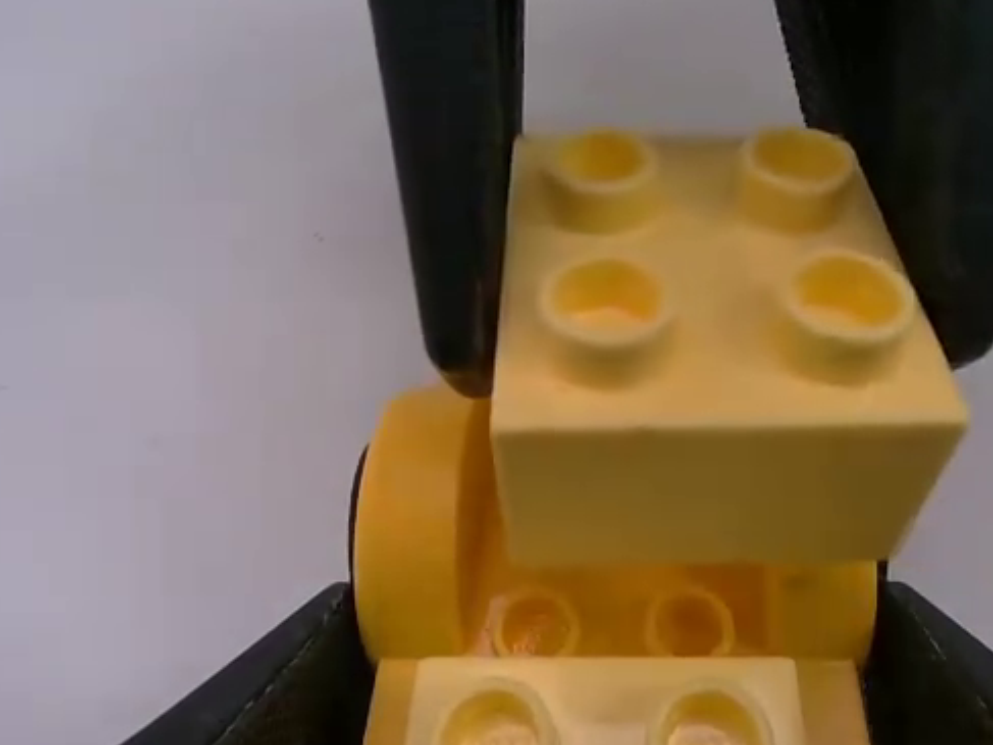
Question: Listing the pale yellow block at [571, 741] and the paler yellow block at [724, 384] by position from left to right, someone accidentally reversed the order. Which ended up last, the paler yellow block at [724, 384] or the pale yellow block at [571, 741]? Answer in JSON.
Answer: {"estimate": "the pale yellow block"}

Question: Which direction, right or left, is a sideways-moving arm going if it passes over the paler yellow block at [724, 384] before the pale yellow block at [571, 741]? Answer in JSON.
Answer: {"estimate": "left"}

